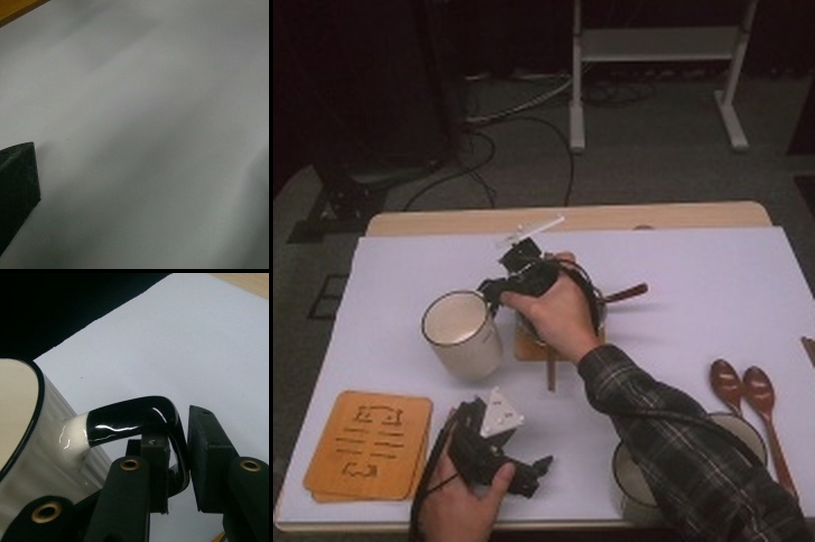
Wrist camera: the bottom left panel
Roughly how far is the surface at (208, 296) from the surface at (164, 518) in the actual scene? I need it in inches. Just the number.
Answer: 11
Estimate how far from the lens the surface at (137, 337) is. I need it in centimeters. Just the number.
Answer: 31
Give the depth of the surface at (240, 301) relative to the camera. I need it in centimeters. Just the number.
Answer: 30
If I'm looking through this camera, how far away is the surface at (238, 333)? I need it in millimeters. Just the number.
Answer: 272
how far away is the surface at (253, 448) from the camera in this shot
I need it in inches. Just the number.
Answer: 8
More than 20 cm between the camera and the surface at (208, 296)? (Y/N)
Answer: Y
